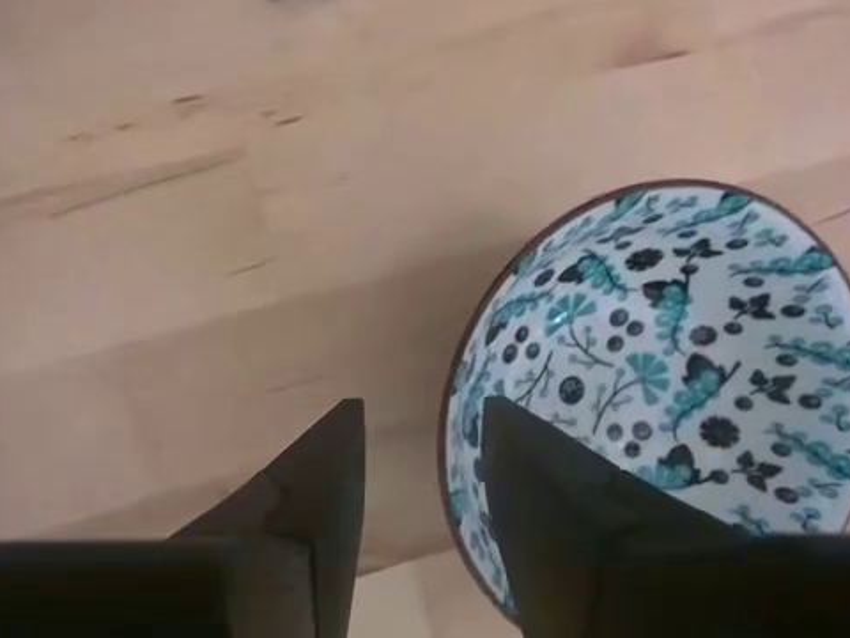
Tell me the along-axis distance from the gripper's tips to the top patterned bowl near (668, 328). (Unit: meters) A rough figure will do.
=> 0.07 m
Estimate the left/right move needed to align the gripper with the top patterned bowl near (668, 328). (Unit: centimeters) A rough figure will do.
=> right: 8 cm
